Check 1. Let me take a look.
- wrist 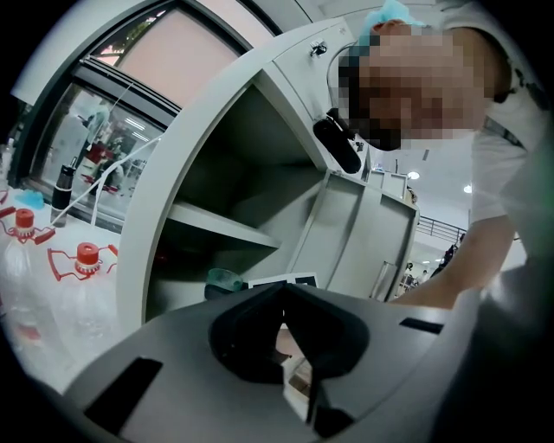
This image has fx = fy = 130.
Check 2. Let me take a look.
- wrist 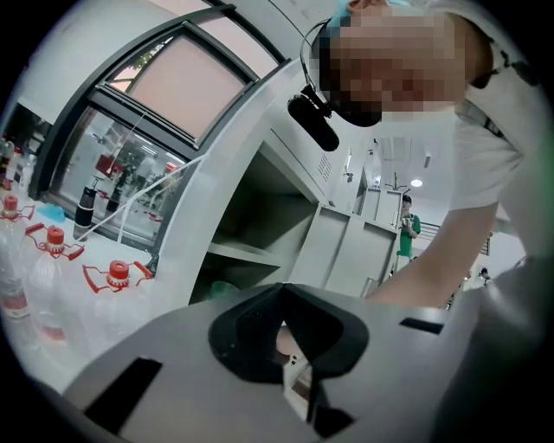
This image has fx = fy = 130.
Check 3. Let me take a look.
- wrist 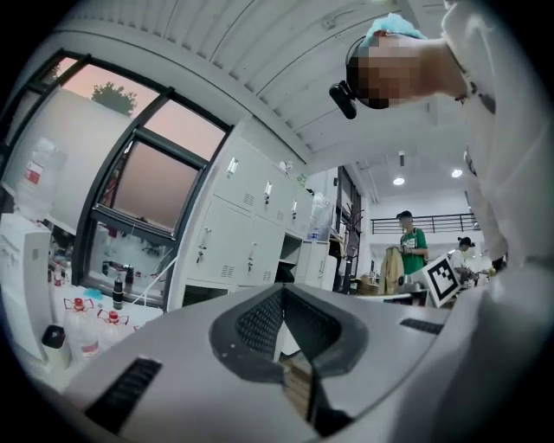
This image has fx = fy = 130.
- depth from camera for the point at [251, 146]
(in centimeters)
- Depth: 81.1 cm.
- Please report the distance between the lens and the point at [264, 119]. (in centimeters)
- Depth: 138.1 cm.
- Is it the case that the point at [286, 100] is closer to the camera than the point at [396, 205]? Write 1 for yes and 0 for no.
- 1
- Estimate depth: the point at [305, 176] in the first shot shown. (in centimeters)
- Around 34.7 cm.
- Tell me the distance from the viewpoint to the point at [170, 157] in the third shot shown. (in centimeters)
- The camera is 102.1 cm from the point at [170, 157] in the third shot shown.
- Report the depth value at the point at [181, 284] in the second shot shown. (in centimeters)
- Looks like 16.0 cm.
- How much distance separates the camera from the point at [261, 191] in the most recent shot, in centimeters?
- The depth is 86.5 cm.
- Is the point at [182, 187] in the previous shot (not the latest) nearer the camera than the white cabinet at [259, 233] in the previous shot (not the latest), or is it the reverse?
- It's the white cabinet at [259, 233] in the previous shot (not the latest).
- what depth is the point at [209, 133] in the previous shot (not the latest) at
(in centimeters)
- Roughly 66.7 cm from the viewpoint.
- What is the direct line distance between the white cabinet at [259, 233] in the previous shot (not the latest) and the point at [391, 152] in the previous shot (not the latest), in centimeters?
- Best guess: 610.2 cm.
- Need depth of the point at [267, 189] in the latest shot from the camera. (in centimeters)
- I'd estimate 90.1 cm.
